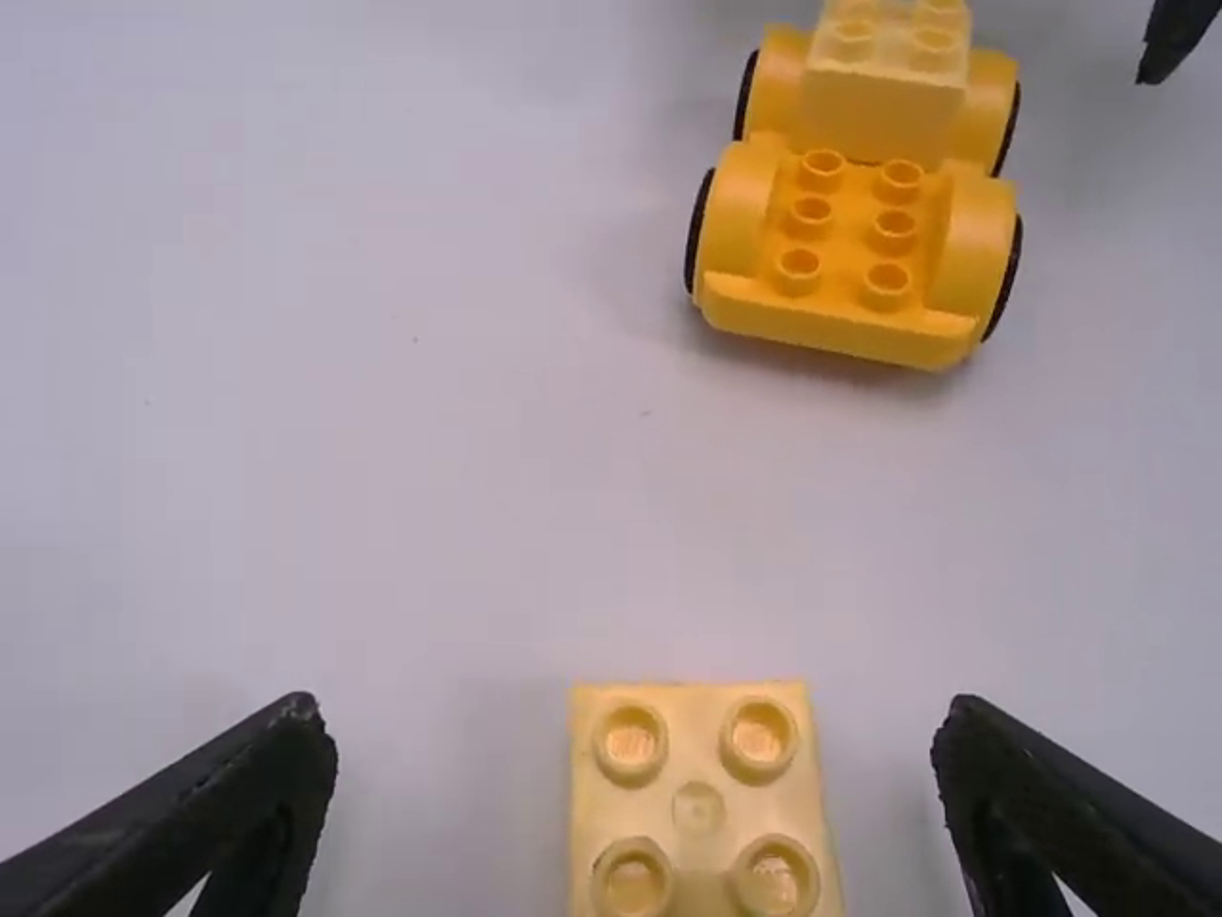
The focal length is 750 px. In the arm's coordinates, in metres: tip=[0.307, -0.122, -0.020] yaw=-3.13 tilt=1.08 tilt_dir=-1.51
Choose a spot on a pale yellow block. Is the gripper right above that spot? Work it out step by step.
Pale yellow block: at (699, 812)
Where the gripper would land: (631, 736)
Gap right in the picture: about 0.008 m
Gap up in the picture: about -0.009 m
Picture right, in the arm's axes = (cos(yaw), sin(yaw)) = (cos(-3.13), sin(-3.13)) = (-1.000, -0.012)
Picture up, in the arm's axes = (-sin(yaw), cos(yaw)) = (0.012, -1.000)
Move = gap right * picture right + gap up * picture up = 0.008 * (-1.000, -0.012) + (-0.009) * (0.012, -1.000) = (-0.008, 0.009) m
Target = tip + move = (0.307, -0.122) + (-0.008, 0.009) = (0.299, -0.113) m
Distance to move = sqrt((-0.008)^2 + 0.009^2) = 0.012 m
Lined up (within 0.02 m)? 0.012 < 0.02, so yes
